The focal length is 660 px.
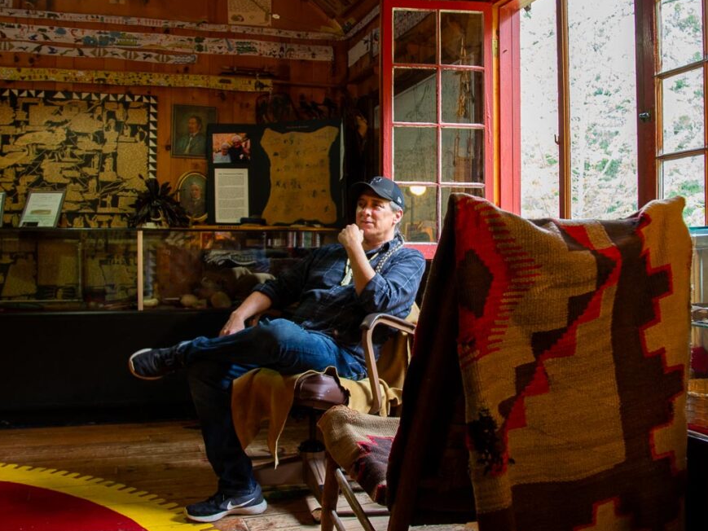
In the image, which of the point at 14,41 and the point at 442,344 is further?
the point at 14,41

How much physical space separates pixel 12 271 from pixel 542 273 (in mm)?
3220

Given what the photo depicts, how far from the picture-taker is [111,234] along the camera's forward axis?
356cm

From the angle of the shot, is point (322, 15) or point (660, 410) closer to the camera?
point (660, 410)

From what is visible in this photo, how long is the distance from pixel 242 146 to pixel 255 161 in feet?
0.56

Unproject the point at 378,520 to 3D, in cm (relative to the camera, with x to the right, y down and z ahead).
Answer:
(9, 91, 234)

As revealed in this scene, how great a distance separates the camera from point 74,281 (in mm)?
3587

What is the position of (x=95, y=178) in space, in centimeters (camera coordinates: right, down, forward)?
(-194, -65, 495)

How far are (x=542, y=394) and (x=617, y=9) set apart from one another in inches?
160

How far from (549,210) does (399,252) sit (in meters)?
2.96

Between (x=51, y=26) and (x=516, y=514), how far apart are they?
511 cm

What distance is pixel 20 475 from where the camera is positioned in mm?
2777

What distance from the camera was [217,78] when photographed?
200 inches

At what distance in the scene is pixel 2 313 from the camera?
3522 mm

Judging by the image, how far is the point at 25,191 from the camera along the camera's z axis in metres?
4.85

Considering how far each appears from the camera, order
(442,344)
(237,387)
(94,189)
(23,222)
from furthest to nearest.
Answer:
1. (94,189)
2. (23,222)
3. (237,387)
4. (442,344)

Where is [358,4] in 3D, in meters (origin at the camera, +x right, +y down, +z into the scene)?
(0.04, -1.93, 4.84)

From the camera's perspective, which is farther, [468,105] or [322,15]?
[322,15]

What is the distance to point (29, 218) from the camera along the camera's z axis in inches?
167

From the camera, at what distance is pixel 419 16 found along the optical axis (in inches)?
132

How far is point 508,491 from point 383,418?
685 mm

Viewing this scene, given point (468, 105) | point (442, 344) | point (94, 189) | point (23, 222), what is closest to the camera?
point (442, 344)

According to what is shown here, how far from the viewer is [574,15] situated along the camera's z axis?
15.1 ft
